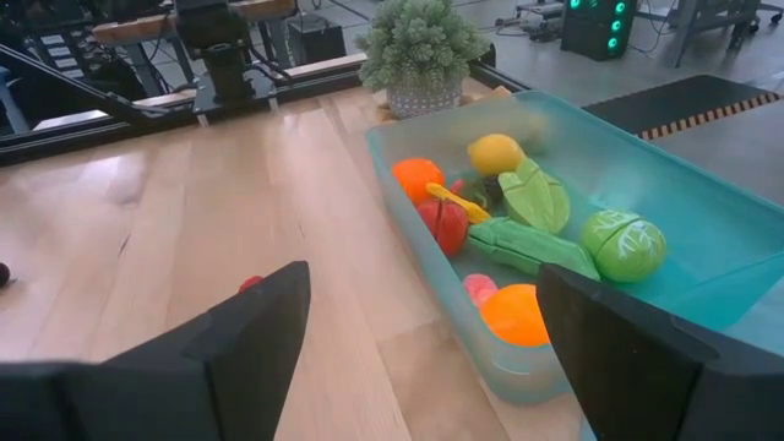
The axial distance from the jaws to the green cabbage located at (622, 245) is 13.4 cm.
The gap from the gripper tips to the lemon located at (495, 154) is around 28.5 cm.
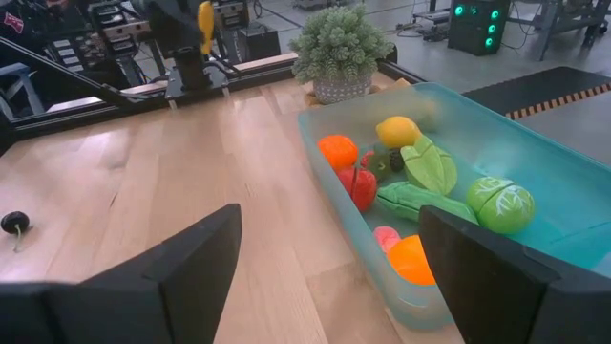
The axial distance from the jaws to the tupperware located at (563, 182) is 14.8 cm.
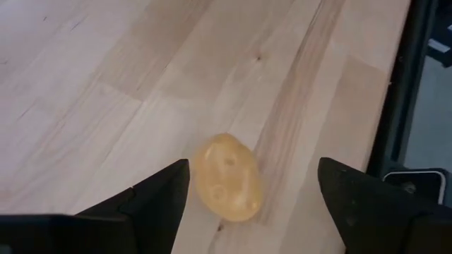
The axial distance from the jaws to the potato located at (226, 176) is 2.6 cm.
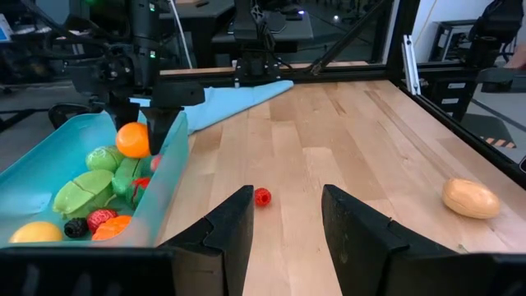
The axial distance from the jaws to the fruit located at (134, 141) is 23.8 cm.
